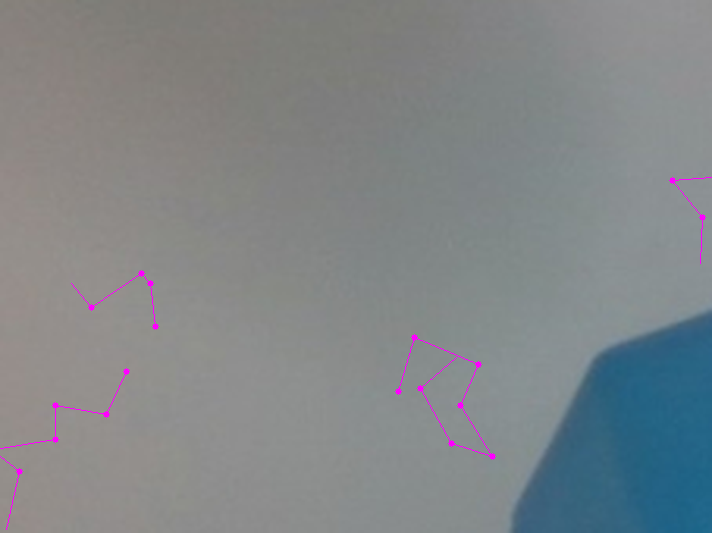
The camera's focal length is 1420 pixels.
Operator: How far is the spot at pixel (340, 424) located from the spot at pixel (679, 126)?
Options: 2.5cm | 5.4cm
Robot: 5.4cm
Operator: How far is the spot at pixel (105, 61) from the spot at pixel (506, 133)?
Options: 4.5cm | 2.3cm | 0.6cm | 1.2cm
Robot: 4.5cm
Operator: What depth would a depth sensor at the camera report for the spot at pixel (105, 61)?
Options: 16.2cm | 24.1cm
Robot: 16.2cm
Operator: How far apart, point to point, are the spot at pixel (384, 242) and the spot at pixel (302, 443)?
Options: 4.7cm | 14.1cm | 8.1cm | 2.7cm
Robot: 2.7cm
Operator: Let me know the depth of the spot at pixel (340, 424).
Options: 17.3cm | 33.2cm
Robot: 17.3cm
